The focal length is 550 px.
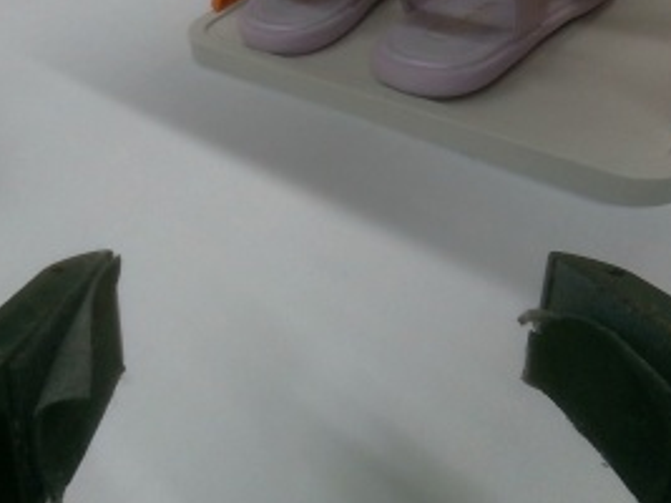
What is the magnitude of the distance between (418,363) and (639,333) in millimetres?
85

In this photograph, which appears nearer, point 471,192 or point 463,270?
point 463,270

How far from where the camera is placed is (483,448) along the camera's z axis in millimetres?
143

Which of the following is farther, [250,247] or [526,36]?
[526,36]

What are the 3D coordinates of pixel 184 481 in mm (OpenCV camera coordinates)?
(-39, 60, 140)

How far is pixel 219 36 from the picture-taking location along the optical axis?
0.28m

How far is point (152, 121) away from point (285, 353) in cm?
14.5

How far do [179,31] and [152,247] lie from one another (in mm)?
171

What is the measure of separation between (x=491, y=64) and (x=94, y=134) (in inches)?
6.99

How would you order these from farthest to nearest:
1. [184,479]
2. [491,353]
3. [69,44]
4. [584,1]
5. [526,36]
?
[69,44]
[584,1]
[526,36]
[491,353]
[184,479]

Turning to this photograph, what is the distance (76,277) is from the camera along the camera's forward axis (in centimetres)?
8.0

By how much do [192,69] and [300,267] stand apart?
0.496ft

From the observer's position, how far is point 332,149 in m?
0.23

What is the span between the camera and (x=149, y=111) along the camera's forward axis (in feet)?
0.84

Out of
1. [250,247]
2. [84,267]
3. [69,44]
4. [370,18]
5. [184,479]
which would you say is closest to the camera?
[84,267]

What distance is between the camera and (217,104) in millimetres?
255

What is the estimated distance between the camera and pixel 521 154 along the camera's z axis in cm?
20.6

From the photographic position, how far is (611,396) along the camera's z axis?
8.4 centimetres

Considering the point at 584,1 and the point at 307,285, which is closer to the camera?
the point at 307,285

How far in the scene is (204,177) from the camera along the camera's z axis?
0.22 meters

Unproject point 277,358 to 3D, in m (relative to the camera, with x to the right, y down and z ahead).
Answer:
(-0.018, 0.032, 0.163)

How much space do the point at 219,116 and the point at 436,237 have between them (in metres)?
0.12

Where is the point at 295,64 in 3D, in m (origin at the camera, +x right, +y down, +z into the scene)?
(-0.019, -0.088, 0.255)
